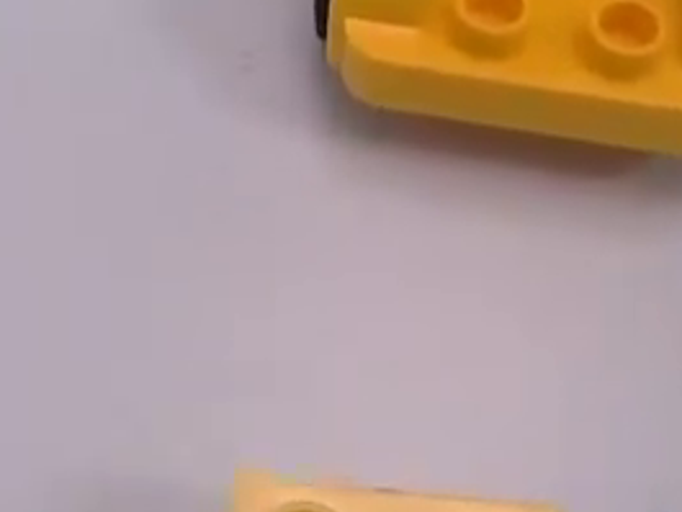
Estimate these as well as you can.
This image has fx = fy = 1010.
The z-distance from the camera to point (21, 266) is 5.0 inches.
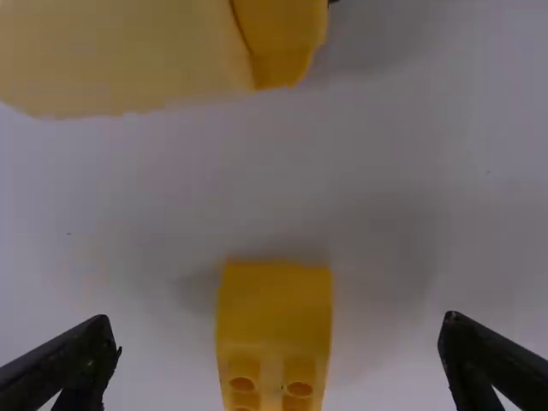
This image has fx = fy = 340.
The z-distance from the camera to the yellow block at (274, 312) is 3.3 inches.
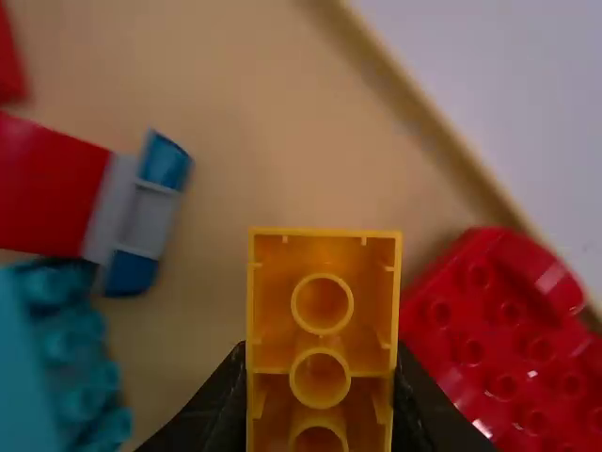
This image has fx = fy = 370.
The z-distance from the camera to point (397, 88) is 5.0 inches.
